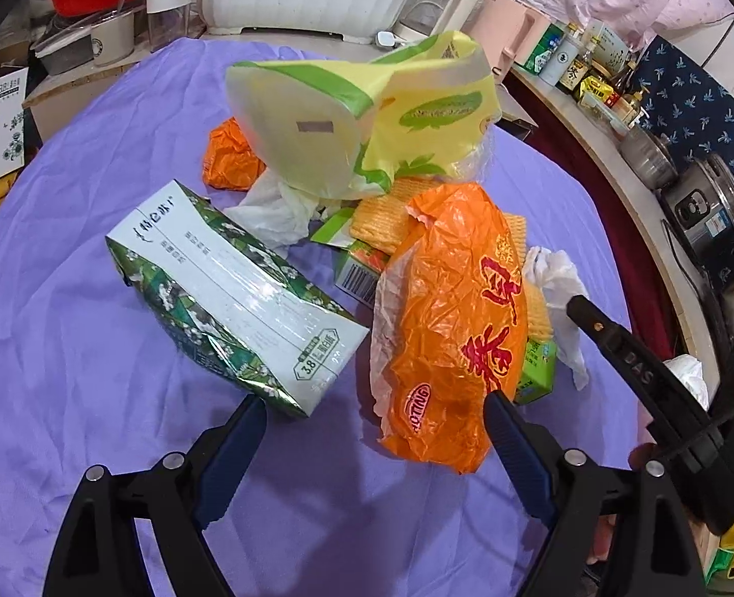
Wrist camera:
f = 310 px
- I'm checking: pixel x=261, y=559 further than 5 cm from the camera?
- yes
